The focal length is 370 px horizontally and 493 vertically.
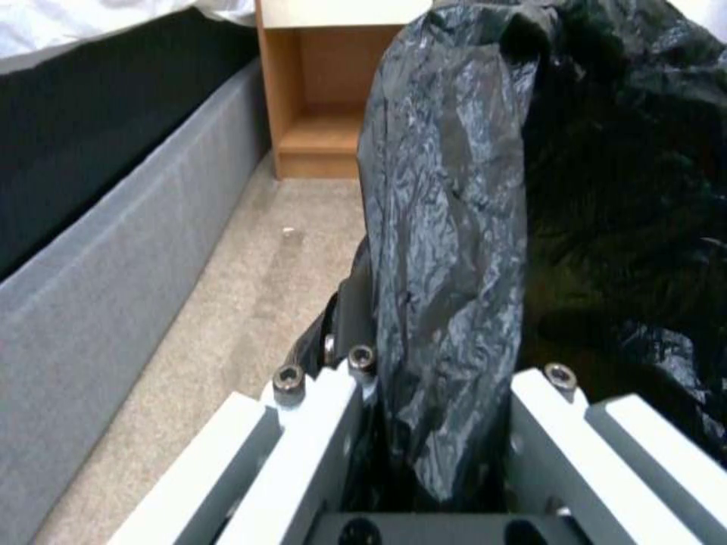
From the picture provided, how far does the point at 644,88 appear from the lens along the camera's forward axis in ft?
0.49

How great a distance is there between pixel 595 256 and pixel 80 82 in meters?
0.58

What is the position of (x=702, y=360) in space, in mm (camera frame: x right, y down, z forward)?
(176, 35, 190)

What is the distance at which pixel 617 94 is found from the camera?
153 millimetres

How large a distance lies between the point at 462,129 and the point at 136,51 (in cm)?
64.3

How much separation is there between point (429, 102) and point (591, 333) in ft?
0.54

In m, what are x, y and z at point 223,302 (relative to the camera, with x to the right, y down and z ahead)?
(-0.246, 0.042, 0.652)

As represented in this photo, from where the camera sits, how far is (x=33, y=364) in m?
0.38

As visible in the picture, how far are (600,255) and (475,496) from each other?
162mm

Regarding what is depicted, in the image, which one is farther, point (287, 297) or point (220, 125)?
point (220, 125)

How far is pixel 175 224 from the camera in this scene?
0.62 metres

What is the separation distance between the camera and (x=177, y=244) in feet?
2.04

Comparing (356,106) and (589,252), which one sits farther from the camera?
(356,106)

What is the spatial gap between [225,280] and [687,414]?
0.66m

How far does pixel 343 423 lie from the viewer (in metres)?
0.08

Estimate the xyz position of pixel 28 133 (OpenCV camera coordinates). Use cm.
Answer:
(-37.1, -11.4, 40.6)

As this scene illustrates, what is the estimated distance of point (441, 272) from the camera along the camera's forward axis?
0.09 m

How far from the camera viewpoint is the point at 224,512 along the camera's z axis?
0.07m

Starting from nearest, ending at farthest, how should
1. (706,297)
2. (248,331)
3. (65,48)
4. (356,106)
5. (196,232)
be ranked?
(706,297) < (65,48) < (248,331) < (196,232) < (356,106)

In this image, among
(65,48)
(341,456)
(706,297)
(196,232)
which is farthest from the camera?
(196,232)

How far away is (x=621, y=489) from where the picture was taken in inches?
2.47

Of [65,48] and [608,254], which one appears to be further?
[65,48]

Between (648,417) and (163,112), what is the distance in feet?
2.41
